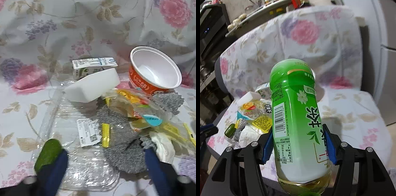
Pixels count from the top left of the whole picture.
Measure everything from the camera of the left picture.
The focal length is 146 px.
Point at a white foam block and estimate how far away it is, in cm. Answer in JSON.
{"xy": [92, 88], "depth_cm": 21.5}
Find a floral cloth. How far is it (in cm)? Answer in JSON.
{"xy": [12, 121], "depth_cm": 27.1}
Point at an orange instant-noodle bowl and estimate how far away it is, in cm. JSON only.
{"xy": [154, 74], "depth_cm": 41.1}
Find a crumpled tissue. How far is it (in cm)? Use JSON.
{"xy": [163, 145], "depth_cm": 18.2}
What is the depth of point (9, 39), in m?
0.26
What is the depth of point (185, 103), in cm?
37.7
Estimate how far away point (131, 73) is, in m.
0.35
